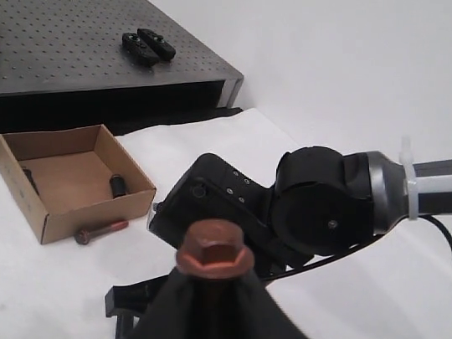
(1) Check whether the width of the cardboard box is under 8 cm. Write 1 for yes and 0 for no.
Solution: 0
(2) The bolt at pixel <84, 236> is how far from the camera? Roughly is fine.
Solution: 49 cm from the camera.
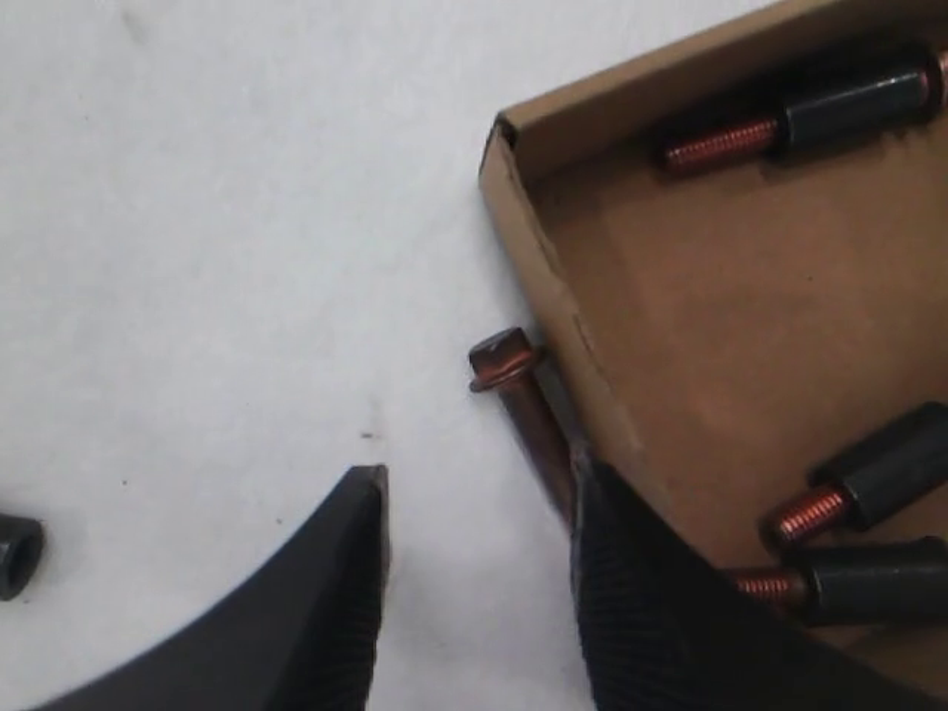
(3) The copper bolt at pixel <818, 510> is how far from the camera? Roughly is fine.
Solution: 18 cm from the camera.
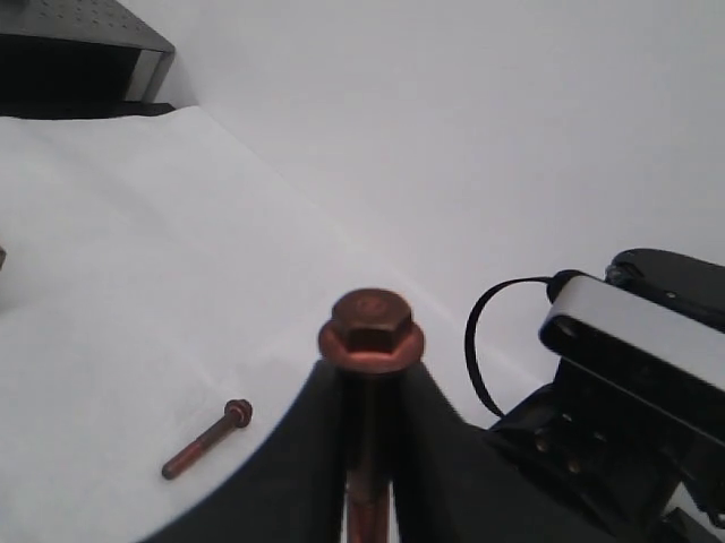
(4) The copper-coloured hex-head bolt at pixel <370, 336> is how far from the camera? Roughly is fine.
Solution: 9 cm from the camera.
